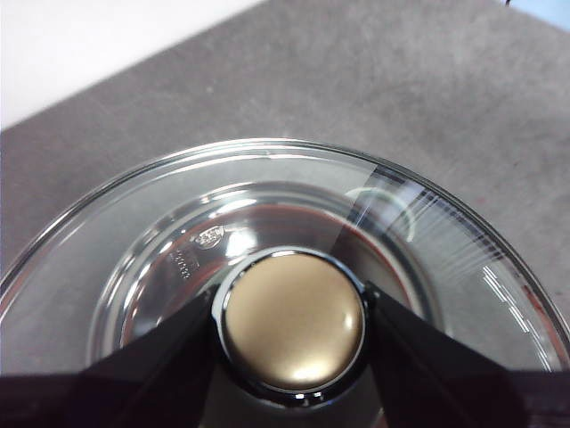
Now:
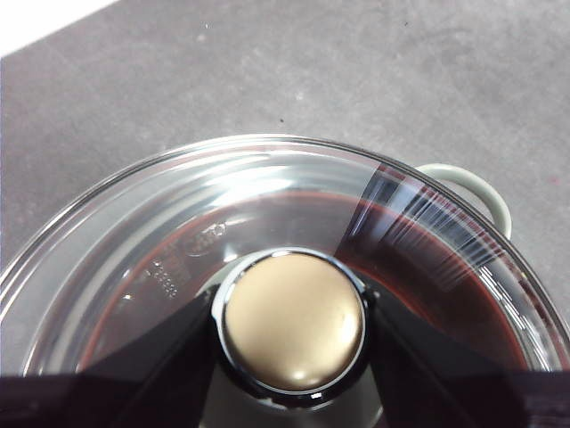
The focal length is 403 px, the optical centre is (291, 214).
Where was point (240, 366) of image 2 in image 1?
moved
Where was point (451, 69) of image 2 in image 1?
[405, 115]
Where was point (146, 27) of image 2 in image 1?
[166, 81]
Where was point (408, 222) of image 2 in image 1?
[338, 218]
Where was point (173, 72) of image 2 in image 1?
[187, 117]
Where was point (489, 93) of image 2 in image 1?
[435, 133]
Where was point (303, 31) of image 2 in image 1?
[290, 85]
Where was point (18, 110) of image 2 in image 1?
[65, 145]
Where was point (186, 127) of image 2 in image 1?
hidden
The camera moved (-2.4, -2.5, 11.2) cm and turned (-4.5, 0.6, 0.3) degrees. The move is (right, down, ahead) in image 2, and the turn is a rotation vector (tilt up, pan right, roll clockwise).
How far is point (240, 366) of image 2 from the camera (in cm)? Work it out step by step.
In image 1: it moved, so can't triangulate
Depth by eye ≈ 10.1 cm
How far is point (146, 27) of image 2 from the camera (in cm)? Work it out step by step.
In image 1: (166, 81)
Lens distortion: small
Without the rotation = (166, 81) rotated by (4.5, -0.6, -0.3) degrees = (157, 45)
Parallax in y = 45 − 27 = 18 px
Pixels from centre = 45 − 214 = -169 px
Depth = (focal length × move down − pixels from centre × move ahead) / parallax = (403 × (-2.5) − (-169) × 11.2) / 18 = (-1007.5 − (-1892.8)) / 18 = 885.3 / 18 = 49.2 cm
